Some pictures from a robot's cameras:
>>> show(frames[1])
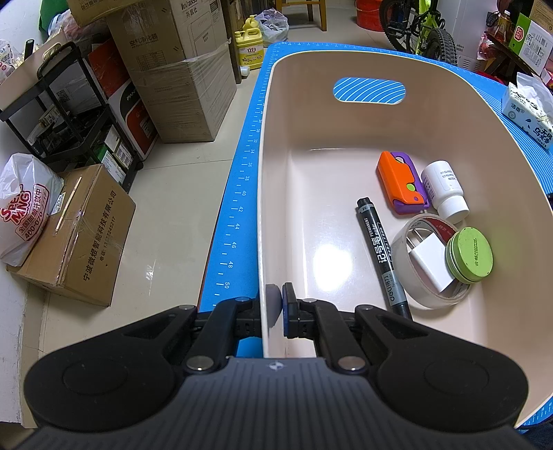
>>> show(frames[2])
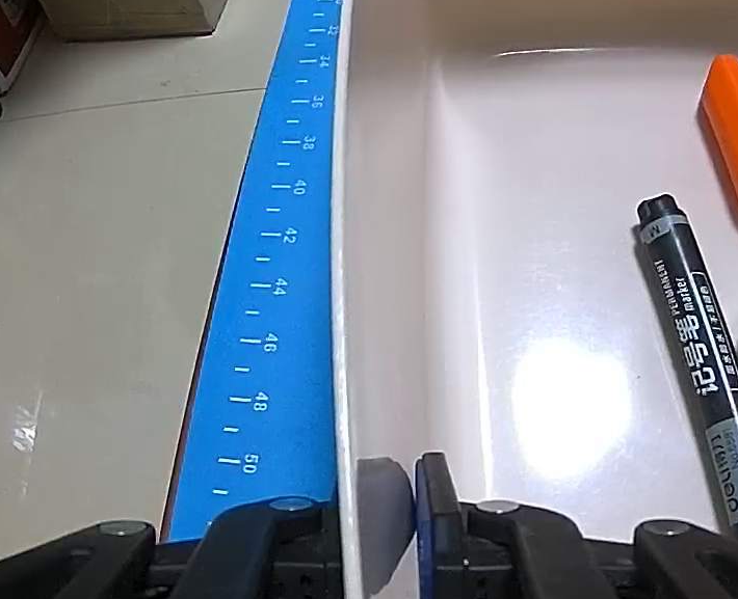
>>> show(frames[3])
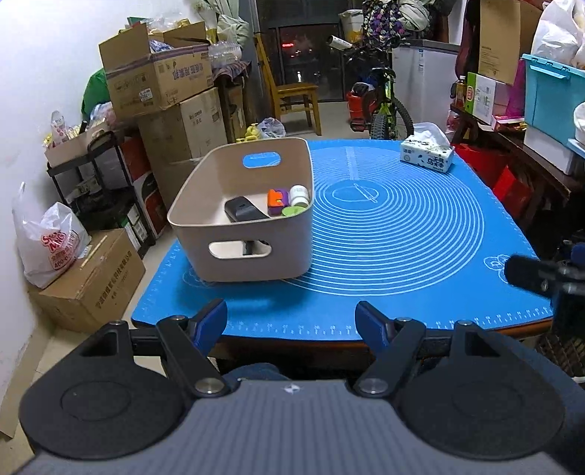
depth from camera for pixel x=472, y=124 around 120.2 centimetres
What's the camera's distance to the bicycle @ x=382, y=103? around 115.7 centimetres
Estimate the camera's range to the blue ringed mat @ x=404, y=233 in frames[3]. around 46.4 centimetres
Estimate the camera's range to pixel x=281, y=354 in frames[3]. around 33.9 centimetres
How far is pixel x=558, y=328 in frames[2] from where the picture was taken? around 23.6 centimetres
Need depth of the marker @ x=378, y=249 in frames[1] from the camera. around 21.9 centimetres
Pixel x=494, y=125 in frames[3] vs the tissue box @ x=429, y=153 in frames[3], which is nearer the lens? the tissue box @ x=429, y=153 in frames[3]
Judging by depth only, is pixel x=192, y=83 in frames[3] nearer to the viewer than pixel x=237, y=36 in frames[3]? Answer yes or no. yes
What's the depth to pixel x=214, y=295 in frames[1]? around 22.3 centimetres
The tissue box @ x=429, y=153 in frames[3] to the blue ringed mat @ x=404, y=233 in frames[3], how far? around 30.4 centimetres
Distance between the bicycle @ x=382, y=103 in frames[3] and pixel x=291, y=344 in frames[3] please around 120.5 centimetres
